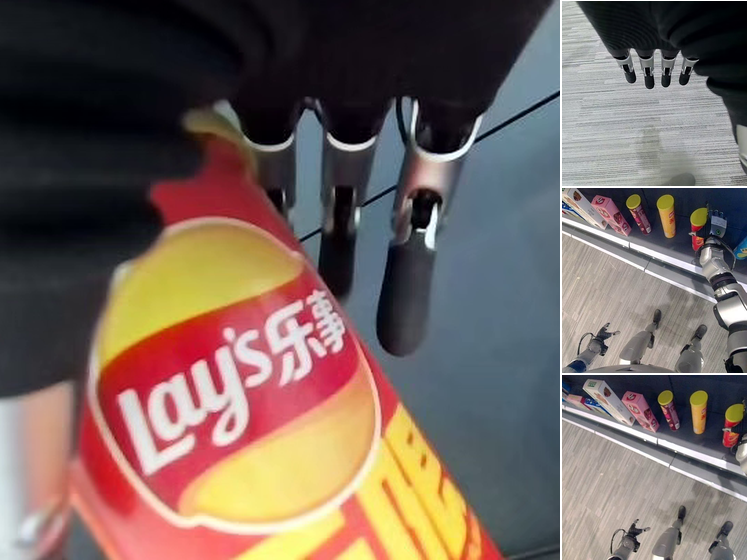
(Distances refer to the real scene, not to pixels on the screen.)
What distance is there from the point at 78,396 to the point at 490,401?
0.345m

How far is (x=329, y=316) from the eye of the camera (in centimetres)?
8.9

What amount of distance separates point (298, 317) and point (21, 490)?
2.05 inches

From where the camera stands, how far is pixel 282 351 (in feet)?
0.263

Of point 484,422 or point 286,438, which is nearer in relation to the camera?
point 286,438

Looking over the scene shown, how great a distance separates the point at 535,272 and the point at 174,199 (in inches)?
11.93

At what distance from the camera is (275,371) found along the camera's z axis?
0.078 meters

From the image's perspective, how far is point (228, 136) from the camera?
0.106m

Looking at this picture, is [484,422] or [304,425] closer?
[304,425]

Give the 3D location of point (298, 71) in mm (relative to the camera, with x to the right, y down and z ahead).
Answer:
(3, -35, 77)

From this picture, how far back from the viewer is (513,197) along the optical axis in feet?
1.017

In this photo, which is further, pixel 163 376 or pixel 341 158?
pixel 341 158

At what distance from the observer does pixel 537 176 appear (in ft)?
0.989

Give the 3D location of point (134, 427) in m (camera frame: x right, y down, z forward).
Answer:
(-0.024, 0.025, 0.073)

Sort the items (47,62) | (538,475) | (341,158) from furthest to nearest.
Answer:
(538,475), (341,158), (47,62)

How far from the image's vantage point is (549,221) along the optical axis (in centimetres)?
30.1

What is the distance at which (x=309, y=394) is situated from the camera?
78mm

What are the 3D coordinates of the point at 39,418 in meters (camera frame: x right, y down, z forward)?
(-0.034, 0.020, 0.062)

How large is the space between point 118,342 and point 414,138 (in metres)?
0.087

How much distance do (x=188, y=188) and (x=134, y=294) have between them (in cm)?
2.4

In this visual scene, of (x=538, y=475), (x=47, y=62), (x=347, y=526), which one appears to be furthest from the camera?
(x=538, y=475)

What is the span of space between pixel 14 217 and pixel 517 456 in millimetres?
387

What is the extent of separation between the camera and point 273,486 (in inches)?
2.78
